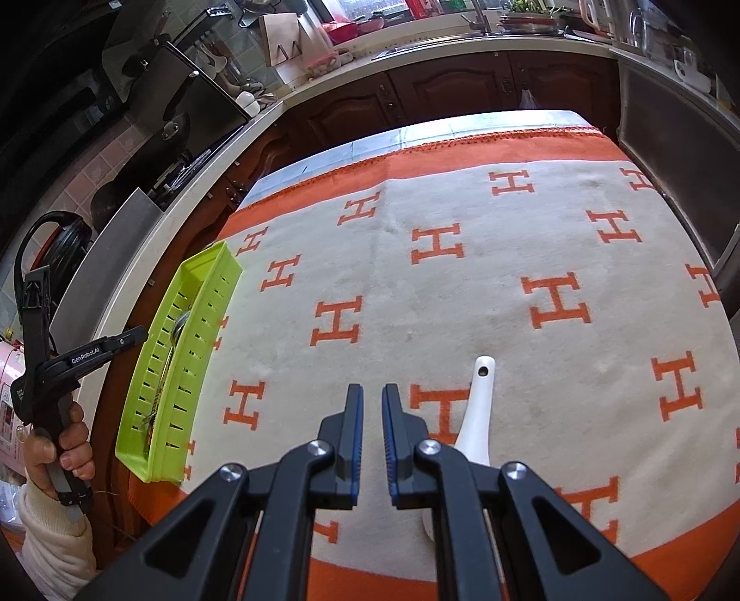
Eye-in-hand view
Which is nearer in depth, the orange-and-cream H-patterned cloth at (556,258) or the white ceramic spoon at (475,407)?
the white ceramic spoon
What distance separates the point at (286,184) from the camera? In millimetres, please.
454 millimetres
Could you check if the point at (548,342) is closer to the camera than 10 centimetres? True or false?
false
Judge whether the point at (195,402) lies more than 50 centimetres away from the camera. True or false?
false
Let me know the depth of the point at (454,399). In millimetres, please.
166 millimetres
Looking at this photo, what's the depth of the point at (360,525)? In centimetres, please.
14.2 centimetres
